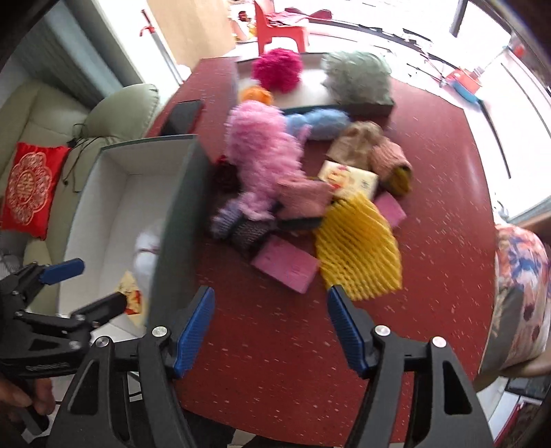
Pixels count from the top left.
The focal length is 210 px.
Question: When a scanner sweeps this picture from top to bottom, does it reach the fluffy pink yarn pompom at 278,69 later than the pink foam block at 289,265?
Answer: no

Question: If the image is revealed gradually from the bottom up, which of the pink foam block at 289,265 or the fluffy pink yarn pompom appears last?
Answer: the fluffy pink yarn pompom

